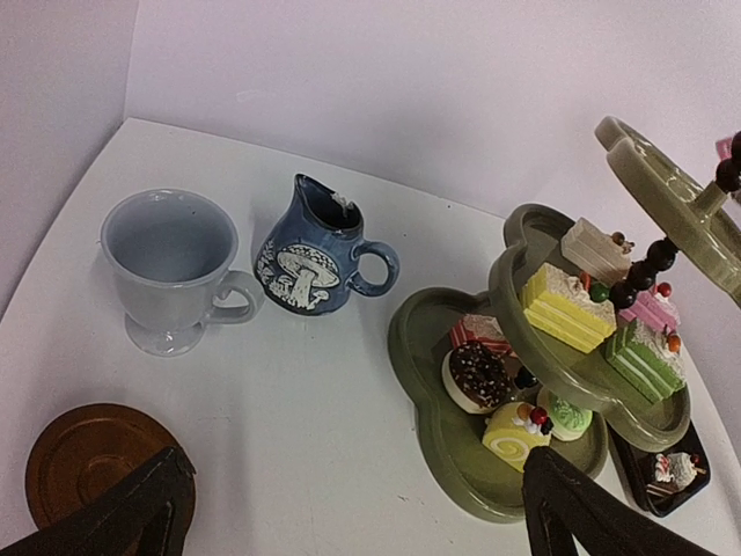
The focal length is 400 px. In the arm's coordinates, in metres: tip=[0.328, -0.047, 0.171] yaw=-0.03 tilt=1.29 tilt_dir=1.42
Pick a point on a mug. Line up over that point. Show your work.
Mug: at (168, 240)
Where the gripper would land: (252, 542)
Error right in the image ≈ -0.101 m
Error up in the image ≈ 0.171 m
Image right, in the arm's axes = (cos(yaw), sin(yaw)) = (cos(-0.03), sin(-0.03)) = (1.000, -0.030)
Image up, in the arm's axes = (-sin(yaw), cos(yaw)) = (0.030, 1.000)
Move = error right · image right + error up · image up = -0.101 · (1.000, -0.030) + 0.171 · (0.030, 1.000) = (-0.096, 0.174) m
New position = tip + move = (0.328, -0.047) + (-0.096, 0.174) = (0.232, 0.127) m
Length of the move = √((-0.096)² + 0.174²) = 0.199 m
Already lined up (within 0.02 m)? 0.199 ≥ 0.02, so no
